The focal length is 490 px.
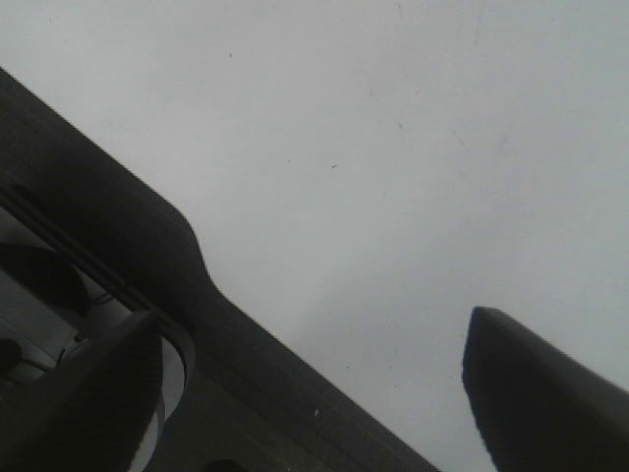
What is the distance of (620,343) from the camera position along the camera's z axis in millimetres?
348

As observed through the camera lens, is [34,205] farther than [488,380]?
Yes

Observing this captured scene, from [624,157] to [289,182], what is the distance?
240 millimetres

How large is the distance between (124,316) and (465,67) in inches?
28.95

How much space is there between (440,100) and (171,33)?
186 millimetres

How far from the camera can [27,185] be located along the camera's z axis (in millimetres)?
1030

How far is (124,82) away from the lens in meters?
0.322

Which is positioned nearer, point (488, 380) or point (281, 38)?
point (488, 380)

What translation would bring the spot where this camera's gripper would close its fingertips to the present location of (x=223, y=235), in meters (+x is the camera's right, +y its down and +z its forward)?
(-0.060, -0.019, 0.204)

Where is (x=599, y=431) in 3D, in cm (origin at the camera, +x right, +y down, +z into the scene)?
(4.0, 3.0, 7.0)

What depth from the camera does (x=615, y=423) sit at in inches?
2.79

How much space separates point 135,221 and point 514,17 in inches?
34.79

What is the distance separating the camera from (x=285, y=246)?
32.8 cm

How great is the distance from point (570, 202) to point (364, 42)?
0.182 m

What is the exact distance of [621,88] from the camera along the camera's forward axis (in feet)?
1.164

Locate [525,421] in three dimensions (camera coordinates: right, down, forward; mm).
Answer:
(39, 38, 93)

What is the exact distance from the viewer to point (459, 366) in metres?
0.335

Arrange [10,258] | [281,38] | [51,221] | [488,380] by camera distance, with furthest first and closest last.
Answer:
[51,221] → [10,258] → [281,38] → [488,380]

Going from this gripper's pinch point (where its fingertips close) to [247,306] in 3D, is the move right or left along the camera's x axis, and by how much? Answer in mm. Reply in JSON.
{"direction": "left", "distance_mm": 45}

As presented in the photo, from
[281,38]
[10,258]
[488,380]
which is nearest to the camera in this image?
[488,380]

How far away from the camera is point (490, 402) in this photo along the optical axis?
4.19 inches

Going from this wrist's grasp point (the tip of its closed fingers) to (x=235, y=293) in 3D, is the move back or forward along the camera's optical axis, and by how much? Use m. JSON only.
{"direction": "forward", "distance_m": 0.203}

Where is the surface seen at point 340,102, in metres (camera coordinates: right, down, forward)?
(0.018, -0.078, 0.334)

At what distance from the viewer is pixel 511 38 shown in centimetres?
34.7

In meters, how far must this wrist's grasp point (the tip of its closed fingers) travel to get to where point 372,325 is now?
0.218

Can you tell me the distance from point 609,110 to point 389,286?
202mm

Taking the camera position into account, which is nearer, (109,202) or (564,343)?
(564,343)
